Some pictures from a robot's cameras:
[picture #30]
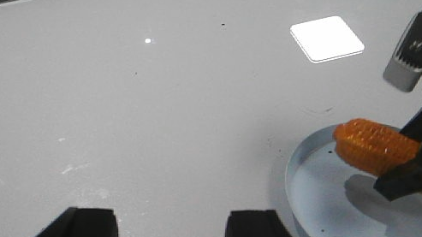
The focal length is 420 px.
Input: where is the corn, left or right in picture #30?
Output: right
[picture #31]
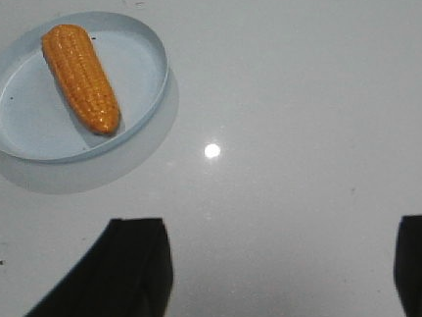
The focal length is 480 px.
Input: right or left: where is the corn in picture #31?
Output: left
